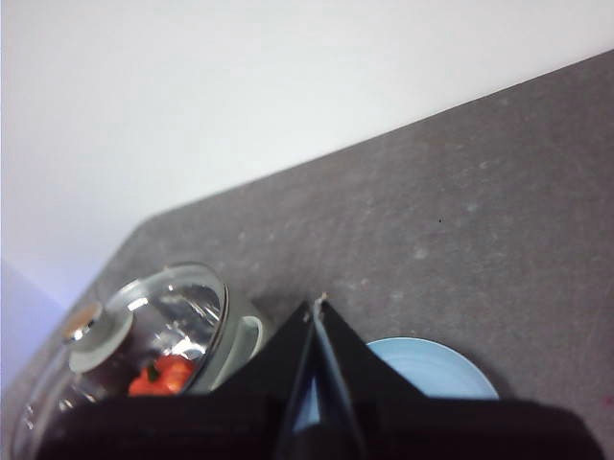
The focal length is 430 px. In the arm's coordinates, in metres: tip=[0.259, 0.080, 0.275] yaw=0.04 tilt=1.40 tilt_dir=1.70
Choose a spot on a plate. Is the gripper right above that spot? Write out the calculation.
Plate: at (432, 368)
Going straight down, the gripper lands: below the picture
Error right in the picture: about 0.000 m
Error up in the picture: about 0.163 m
Picture right, in the arm's axes = (cos(yaw), sin(yaw)) = (cos(0.04), sin(0.04)) = (0.999, 0.040)
Picture up, in the arm's axes = (-sin(yaw), cos(yaw)) = (-0.040, 0.999)
Move = error right * picture right + error up * picture up = 0.000 * (0.999, 0.040) + 0.163 * (-0.040, 0.999) = (-0.007, 0.163) m
Target = tip + move = (0.259, 0.080) + (-0.007, 0.163) = (0.252, 0.243) m
Distance to move = sqrt((-0.007)^2 + 0.163^2) = 0.163 m
Lined up (within 0.02 m)? 0.163 >= 0.02, so no
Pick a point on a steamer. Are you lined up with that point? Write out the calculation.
Steamer: at (245, 339)
Going straight down, the gripper lands: below the picture
Error right in the picture: about -0.140 m
Error up in the picture: about 0.174 m
Picture right, in the arm's axes = (cos(yaw), sin(yaw)) = (cos(0.04), sin(0.04)) = (0.999, 0.040)
Picture up, in the arm's axes = (-sin(yaw), cos(yaw)) = (-0.040, 0.999)
Move = error right * picture right + error up * picture up = -0.140 * (0.999, 0.040) + 0.174 * (-0.040, 0.999) = (-0.147, 0.168) m
Target = tip + move = (0.259, 0.080) + (-0.147, 0.168) = (0.112, 0.248) m
Distance to move = sqrt((-0.147)^2 + 0.168^2) = 0.223 m
Lined up (within 0.02 m)? 0.223 >= 0.02, so no
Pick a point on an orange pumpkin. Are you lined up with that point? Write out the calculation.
Orange pumpkin: at (164, 377)
Going straight down, the gripper lands: below the picture
Error right in the picture: about -0.236 m
Error up in the picture: about 0.177 m
Picture right, in the arm's axes = (cos(yaw), sin(yaw)) = (cos(0.04), sin(0.04)) = (0.999, 0.040)
Picture up, in the arm's axes = (-sin(yaw), cos(yaw)) = (-0.040, 0.999)
Move = error right * picture right + error up * picture up = -0.236 * (0.999, 0.040) + 0.177 * (-0.040, 0.999) = (-0.243, 0.167) m
Target = tip + move = (0.259, 0.080) + (-0.243, 0.167) = (0.016, 0.247) m
Distance to move = sqrt((-0.243)^2 + 0.167^2) = 0.295 m
Lined up (within 0.02 m)? 0.295 >= 0.02, so no
